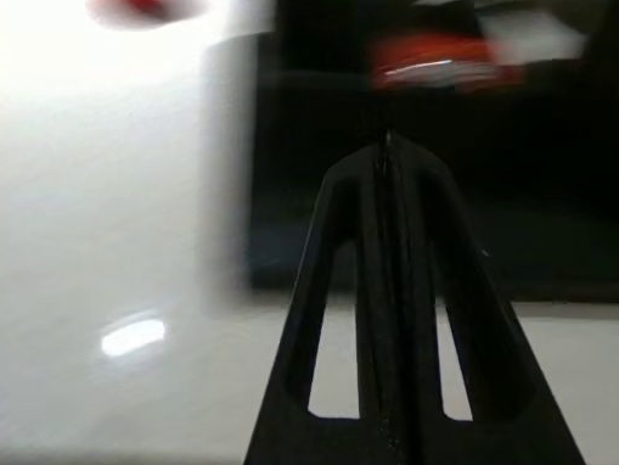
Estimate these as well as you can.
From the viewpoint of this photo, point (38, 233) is 384mm away.
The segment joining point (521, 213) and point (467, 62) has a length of 96mm.
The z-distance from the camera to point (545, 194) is 432mm.
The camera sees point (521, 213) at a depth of 419mm.
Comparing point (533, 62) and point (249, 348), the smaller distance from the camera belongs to point (249, 348).
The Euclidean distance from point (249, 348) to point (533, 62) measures 240mm.
